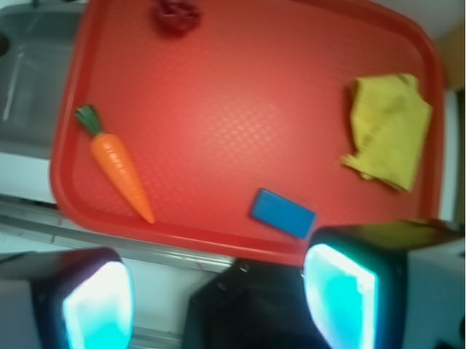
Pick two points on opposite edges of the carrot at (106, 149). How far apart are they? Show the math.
True size ≈ 12.6 cm
Opposite edges: (79, 108), (154, 220)
Size in the image = √((154 - 79)² + (220 - 108)²) = 135 px
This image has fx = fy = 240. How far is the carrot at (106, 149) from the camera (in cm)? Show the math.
Distance = focal length × true size / size in the image = 240 × 12.6 / 135 = 22.4 cm
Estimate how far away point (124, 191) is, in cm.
22.0
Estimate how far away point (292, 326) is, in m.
0.18
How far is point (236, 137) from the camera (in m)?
0.24
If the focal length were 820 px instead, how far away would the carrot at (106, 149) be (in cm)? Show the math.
Distance = focal length × true size / size in the image = 820 × 12.6 / 135 = 76.5 cm
